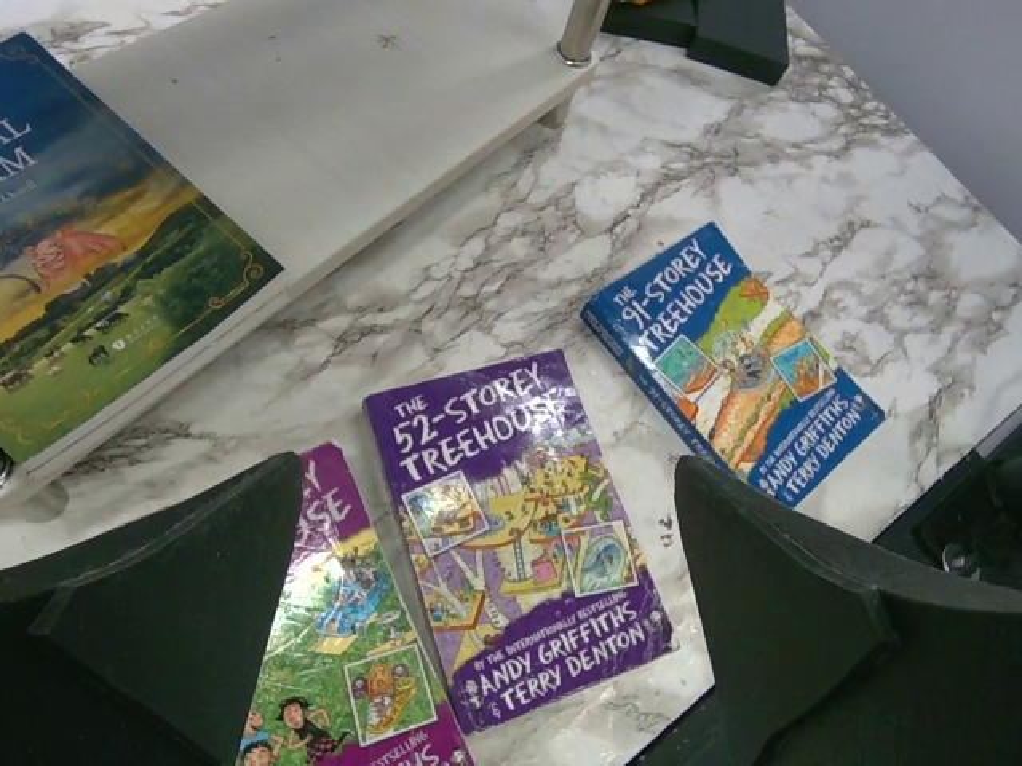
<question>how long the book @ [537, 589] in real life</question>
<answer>19.3 cm</answer>
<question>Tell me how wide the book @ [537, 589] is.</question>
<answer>12.9 cm</answer>
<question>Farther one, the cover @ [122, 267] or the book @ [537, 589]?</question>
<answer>The book</answer>
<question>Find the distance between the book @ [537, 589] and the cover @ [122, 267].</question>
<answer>27.5 cm</answer>
